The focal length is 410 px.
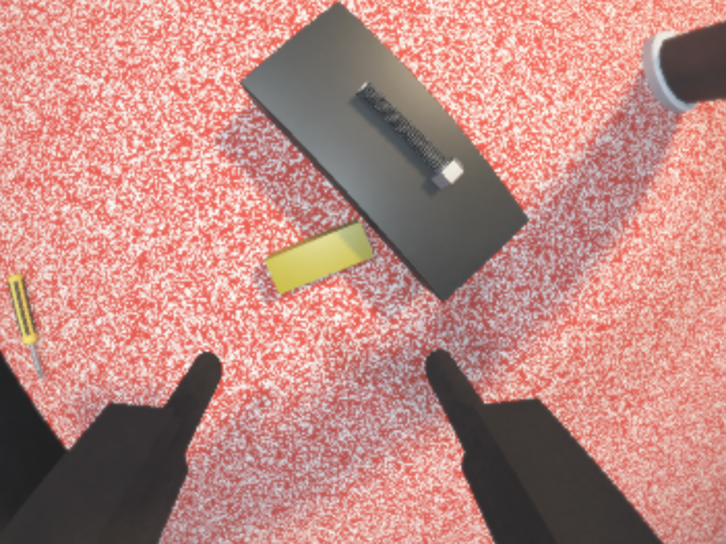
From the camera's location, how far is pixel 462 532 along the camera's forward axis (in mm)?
404

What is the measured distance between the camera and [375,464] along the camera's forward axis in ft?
1.202

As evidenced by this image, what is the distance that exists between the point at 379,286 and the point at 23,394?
22.09 inches

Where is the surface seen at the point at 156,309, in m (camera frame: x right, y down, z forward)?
(-0.174, 0.031, 0.311)

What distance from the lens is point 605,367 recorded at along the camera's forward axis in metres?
0.381

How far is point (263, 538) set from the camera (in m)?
0.373

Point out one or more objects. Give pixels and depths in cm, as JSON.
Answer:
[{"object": "screwdriver", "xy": [23, 317], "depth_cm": 27.8}, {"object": "block", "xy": [319, 255], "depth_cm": 28.8}, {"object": "box", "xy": [383, 156], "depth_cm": 24.6}, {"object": "bolt", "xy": [439, 164], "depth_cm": 23.8}]

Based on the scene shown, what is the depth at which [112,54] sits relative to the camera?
10.34 inches

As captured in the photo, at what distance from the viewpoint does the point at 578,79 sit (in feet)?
1.042

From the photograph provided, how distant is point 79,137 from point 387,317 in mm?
309

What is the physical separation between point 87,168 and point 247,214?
5.87 inches

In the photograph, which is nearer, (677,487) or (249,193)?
(249,193)

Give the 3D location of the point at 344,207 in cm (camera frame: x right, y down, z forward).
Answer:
(-1.4, -5.0, 31.5)

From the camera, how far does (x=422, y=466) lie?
37.4 centimetres

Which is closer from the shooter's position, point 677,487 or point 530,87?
point 530,87

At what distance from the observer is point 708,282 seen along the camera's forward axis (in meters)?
0.386

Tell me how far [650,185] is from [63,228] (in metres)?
0.571
